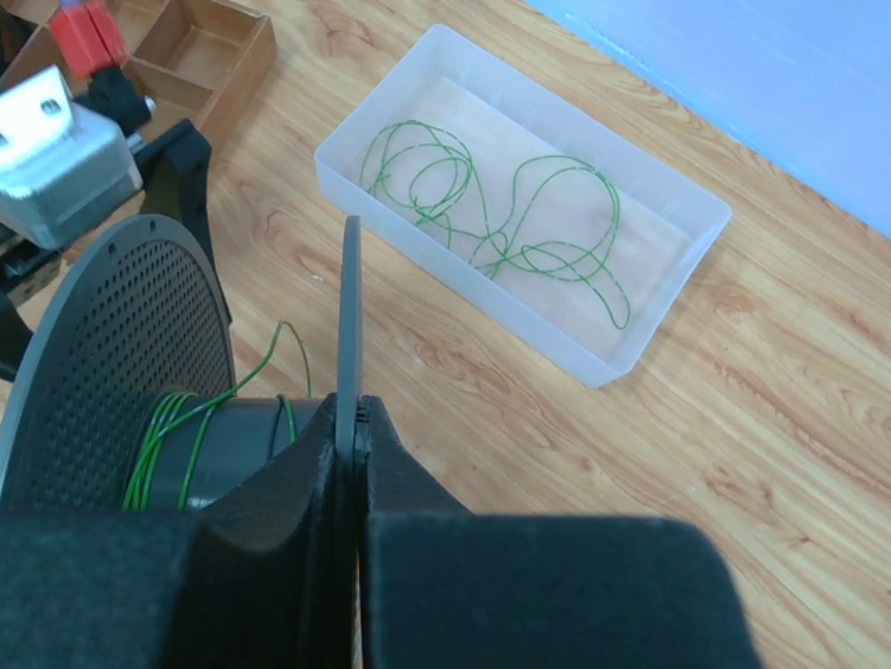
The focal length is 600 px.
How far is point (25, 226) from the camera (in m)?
0.192
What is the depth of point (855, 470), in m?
0.465
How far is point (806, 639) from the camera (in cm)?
42.9
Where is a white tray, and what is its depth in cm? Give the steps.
Location: (448, 87)
Endpoints: (454, 289), (573, 107)
Size in the image = √((573 - 454)² + (289 - 107)²) = 217 px
Real size ≈ 18.4 cm
Distance = focal length · real size / size in the image = 600 · 18.4 / 217 = 50.9 cm
